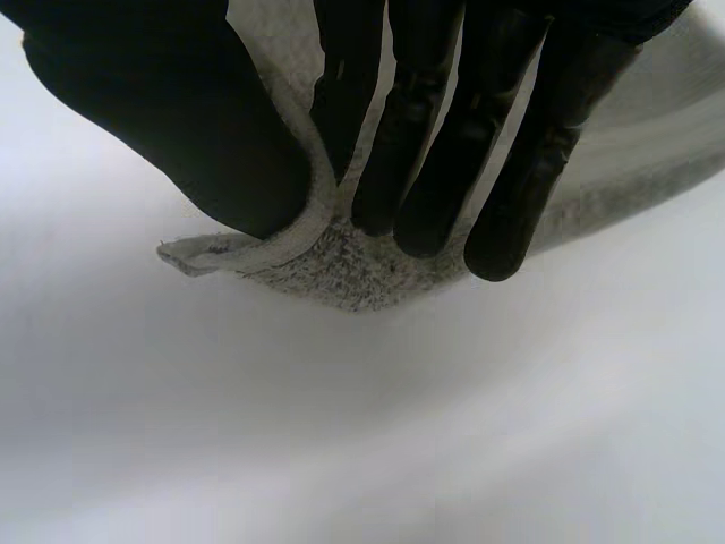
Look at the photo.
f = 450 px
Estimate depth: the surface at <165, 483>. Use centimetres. 22.8cm.
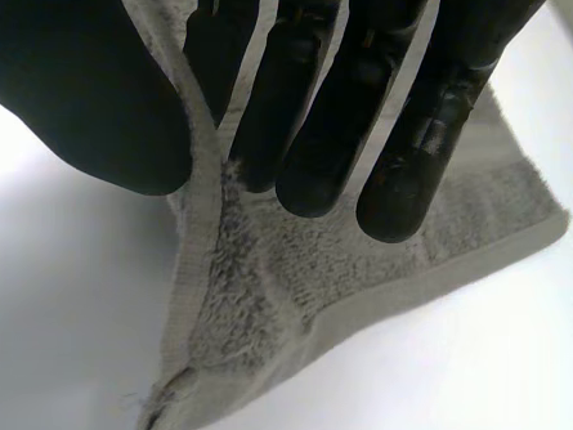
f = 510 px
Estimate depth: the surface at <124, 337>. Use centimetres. 19.6cm.
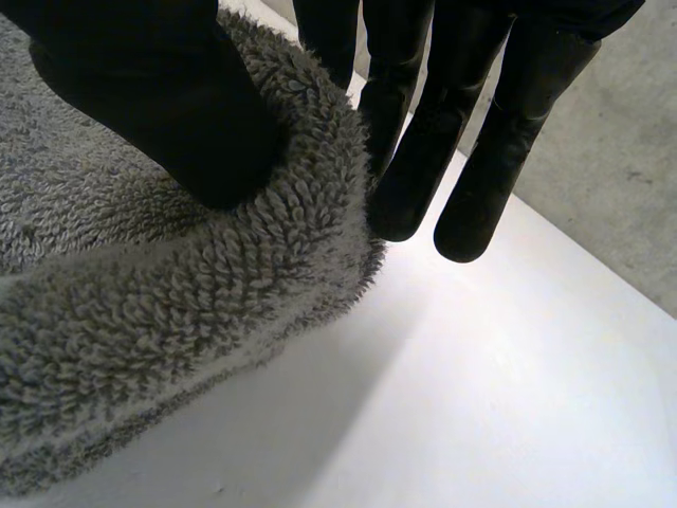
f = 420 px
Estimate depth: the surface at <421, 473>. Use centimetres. 19.9cm.
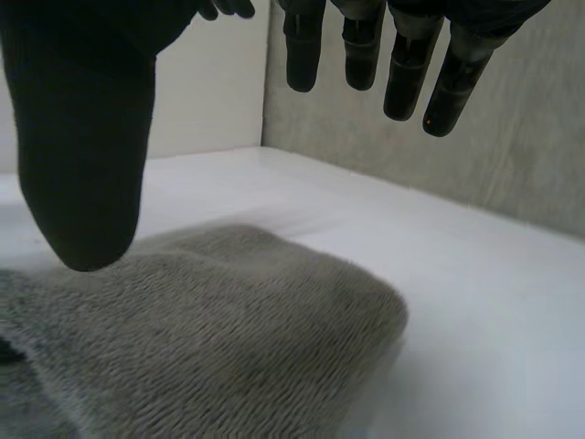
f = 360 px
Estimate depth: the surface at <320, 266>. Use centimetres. 36.3cm.
